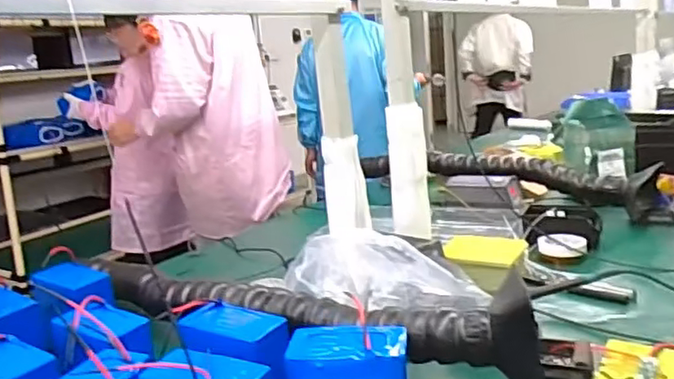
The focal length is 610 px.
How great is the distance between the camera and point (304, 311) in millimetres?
924

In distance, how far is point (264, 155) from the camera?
212.6cm

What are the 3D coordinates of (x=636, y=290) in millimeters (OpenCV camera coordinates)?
(518, 172, 1100)

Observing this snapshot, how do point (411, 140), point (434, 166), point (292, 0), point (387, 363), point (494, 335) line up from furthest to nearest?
1. point (434, 166)
2. point (411, 140)
3. point (292, 0)
4. point (494, 335)
5. point (387, 363)

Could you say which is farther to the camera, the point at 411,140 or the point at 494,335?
the point at 411,140

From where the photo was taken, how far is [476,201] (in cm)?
174.3

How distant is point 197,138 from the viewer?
2.048 meters

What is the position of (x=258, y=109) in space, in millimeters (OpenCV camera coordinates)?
(-274, -280, 2091)

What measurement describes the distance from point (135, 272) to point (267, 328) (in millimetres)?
632

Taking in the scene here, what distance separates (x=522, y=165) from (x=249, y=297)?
105.9cm

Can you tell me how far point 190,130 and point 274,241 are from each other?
497mm

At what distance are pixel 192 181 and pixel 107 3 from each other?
4.727ft

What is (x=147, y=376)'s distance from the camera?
721mm

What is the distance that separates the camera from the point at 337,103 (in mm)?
1056

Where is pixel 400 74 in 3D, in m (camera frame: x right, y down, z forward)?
(0.125, -0.232, 1.216)

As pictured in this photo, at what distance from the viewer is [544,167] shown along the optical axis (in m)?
1.720

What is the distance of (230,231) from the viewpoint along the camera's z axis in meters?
2.099

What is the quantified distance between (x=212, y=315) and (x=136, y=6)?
1.377ft

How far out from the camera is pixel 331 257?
97.6 cm

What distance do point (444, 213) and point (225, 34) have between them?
909 mm

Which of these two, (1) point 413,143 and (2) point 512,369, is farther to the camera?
(1) point 413,143

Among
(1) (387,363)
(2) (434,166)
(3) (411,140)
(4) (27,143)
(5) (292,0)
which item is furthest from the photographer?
(4) (27,143)

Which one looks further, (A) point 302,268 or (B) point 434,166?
(B) point 434,166
